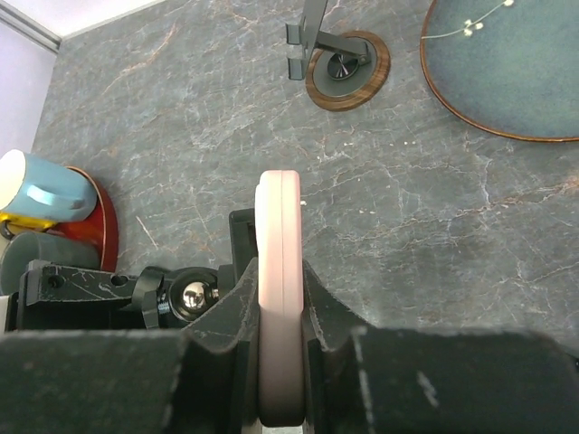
Query: Depth-wise, which is further back, the pink phone near (279, 225) or the blue plate near (515, 72)?
Result: The blue plate
Query: which is deeper the spot at pixel (344, 129) or the spot at pixel (124, 145)
Result: The spot at pixel (124, 145)
Query: Is the spot at pixel (178, 25) nearer than 89 cm to the camera or not?
Result: Yes
Query: In this picture, how far from the camera is the spot at pixel (270, 108)? A rough figure will do.
Result: 42 cm
Query: Work out how far the blue plate near (515, 72) is from the pink phone near (279, 225). A rough figure will do.
Result: 30 cm
